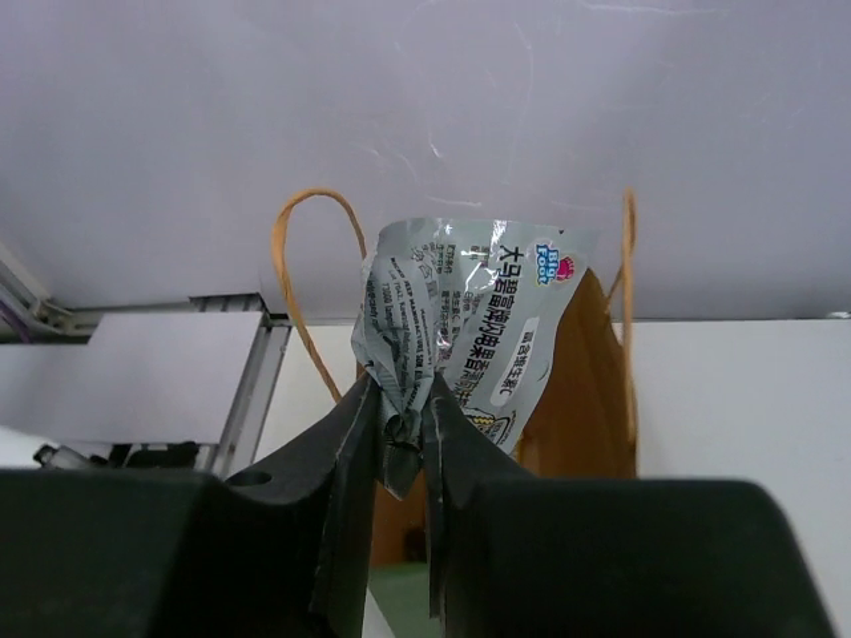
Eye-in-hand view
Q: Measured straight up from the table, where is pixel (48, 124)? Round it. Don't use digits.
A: twenty-six centimetres
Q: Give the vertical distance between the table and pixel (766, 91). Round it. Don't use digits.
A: twenty-five centimetres
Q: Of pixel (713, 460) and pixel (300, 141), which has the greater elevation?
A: pixel (300, 141)
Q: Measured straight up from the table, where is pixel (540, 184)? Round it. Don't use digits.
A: sixteen centimetres
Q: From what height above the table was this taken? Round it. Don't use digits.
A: forty-eight centimetres
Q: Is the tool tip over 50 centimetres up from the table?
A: no
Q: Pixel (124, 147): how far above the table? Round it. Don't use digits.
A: twenty-three centimetres
